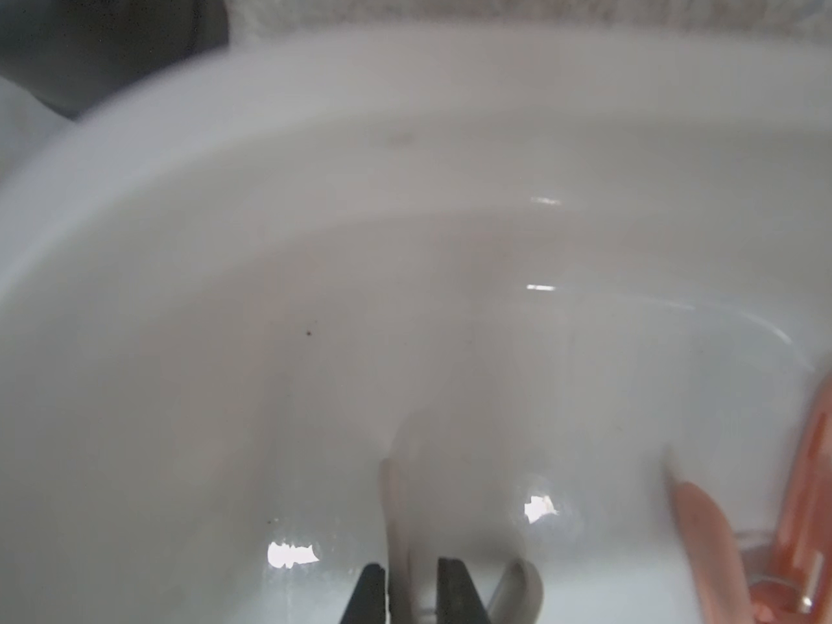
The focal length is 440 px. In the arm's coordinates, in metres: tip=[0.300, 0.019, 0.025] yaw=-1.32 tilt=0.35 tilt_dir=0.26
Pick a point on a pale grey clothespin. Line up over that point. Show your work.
Pale grey clothespin: at (395, 512)
Where the gripper would land: (413, 555)
Offset right in the picture ≈ -0.005 m
Offset up in the picture ≈ 0.010 m
Picture right, in the arm's axes = (cos(yaw), sin(yaw)) = (cos(-1.32), sin(-1.32)) = (0.248, -0.969)
Picture up, in the arm's axes = (-sin(yaw), cos(yaw)) = (0.969, 0.248)
Move = offset right × picture right + offset up × picture up = -0.005 × (0.248, -0.969) + 0.010 × (0.969, 0.248) = (0.008, 0.007) m
Goal = tip + move = (0.300, 0.019) + (0.008, 0.007) = (0.308, 0.026) m
Distance to move = √(0.008² + 0.007²) = 0.011 m
Lined up before moving (within 0.02 m)? 0.011 < 0.02, so yes
